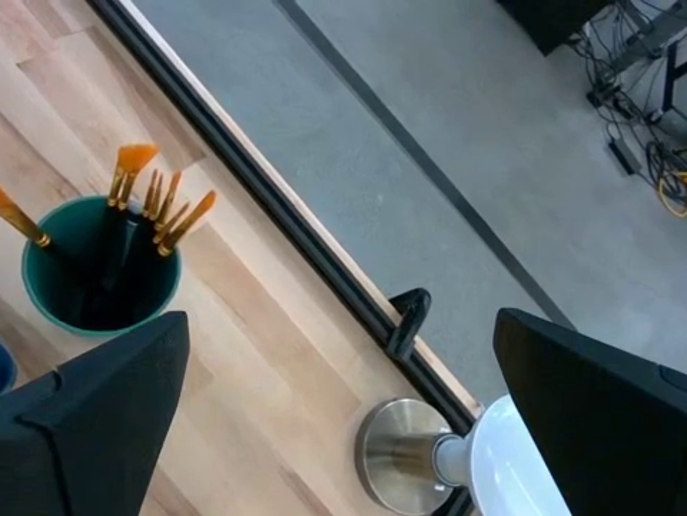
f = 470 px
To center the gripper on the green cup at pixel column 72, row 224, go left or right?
Left.
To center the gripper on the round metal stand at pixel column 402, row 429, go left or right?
Right.
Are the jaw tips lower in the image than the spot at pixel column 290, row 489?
No.
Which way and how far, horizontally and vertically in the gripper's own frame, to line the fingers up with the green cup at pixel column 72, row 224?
Left 15.6cm, down 2.7cm.
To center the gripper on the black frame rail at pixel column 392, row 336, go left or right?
Right.
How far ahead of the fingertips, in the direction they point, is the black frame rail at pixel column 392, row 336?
30.5cm.
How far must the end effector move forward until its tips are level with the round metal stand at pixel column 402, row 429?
24.9cm.
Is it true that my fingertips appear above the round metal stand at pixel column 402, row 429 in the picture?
Yes.
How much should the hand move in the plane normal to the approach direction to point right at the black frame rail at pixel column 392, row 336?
Right 6.9cm, down 18.0cm.
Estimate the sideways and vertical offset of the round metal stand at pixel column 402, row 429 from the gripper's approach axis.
Right 7.4cm, down 24.6cm.
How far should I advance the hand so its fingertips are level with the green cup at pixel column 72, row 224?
17.6cm.
